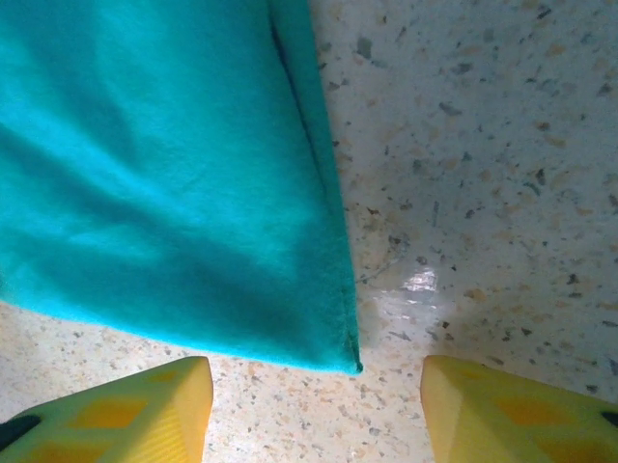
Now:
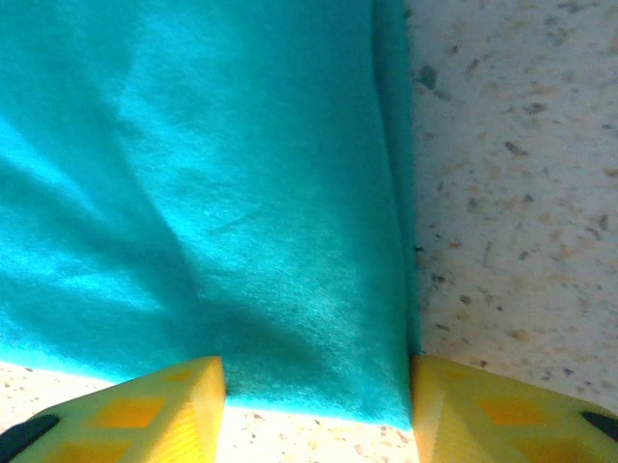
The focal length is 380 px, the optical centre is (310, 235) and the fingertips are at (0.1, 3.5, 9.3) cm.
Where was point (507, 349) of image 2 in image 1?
[465, 310]
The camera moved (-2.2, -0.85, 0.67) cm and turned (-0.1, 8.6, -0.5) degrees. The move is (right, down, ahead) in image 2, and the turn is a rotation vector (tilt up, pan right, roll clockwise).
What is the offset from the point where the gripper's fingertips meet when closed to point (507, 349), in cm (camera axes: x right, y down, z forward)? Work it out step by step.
Same point in image 1: (465, 310)
Lens distortion: small
With the camera's turn undone = (465, 310) rotated by (0.1, -8.6, 0.5) degrees = (401, 307)
Parallax in x = 401 - 507 = -106 px
Pixels from centre = 401 - 310 = 91 px
Depth = (focal length * move right - pixels from centre * move ahead) / parallax = (380 * (-2.2) - 91 * 0.67) / (-106) = (-836 - 60.97) / (-106) = -896.97 / (-106) = 8.5 cm
Right of the camera = (x - centre x) * depth / focal length = (507 - 310) * 8.5 / 380 = 4.4 cm
Down from the camera = (y - centre y) * depth / focal length = (349 - 235) * 8.5 / 380 = 2.5 cm
From the fingertips = (right, down, depth) - fingertips = (4.4, 2.5, 8.5) - (0.1, 3.5, 9.3) = (4.3, -1.0, -0.8) cm
If I closed now, would that point be between the fingertips? maybe
